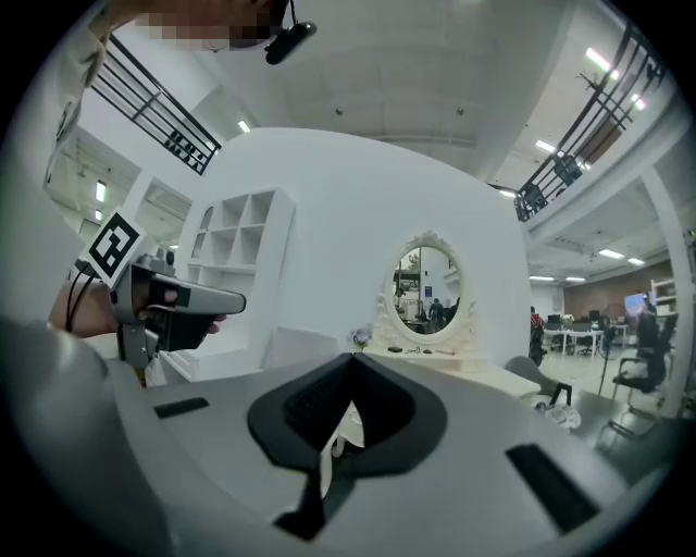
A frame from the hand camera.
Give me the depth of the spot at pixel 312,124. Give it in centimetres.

373.8 centimetres

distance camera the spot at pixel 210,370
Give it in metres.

0.620 metres

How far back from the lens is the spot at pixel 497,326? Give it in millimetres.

825 millimetres

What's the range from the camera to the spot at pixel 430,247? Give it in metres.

1.041 metres

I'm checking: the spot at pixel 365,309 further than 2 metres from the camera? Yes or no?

No

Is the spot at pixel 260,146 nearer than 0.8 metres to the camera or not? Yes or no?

No

